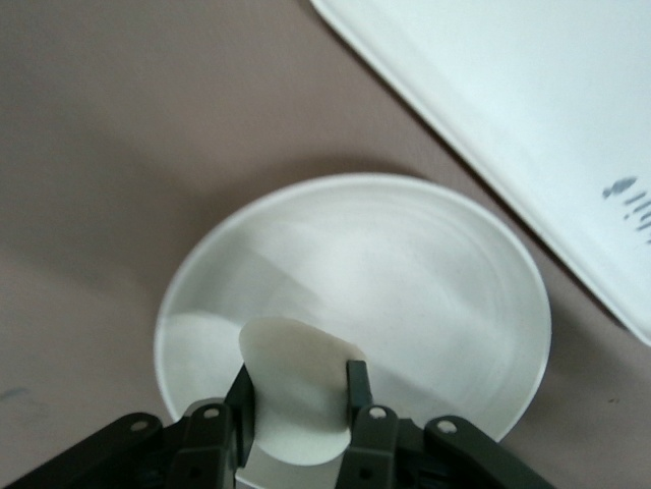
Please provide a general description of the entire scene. The photo shows a black two-jawed gripper holding a pale, rounded object over a round white dish on a brownish surface. A white item with straight edges and dark printed markings lies in the upper right, and soft shadows fall across the surface.
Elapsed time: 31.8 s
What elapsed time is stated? The stated elapsed time is 31.8 s.
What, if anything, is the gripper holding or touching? The gripper is holding a smooth, pale, rounded object between its two jaws.
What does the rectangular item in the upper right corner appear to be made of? It appears to be made of a smooth, hard material such as plastic or ceramic.
What is the distance between the plate at [426, 256] and the spot at pixel [612, 362], measured point to point? 14.6 centimetres.
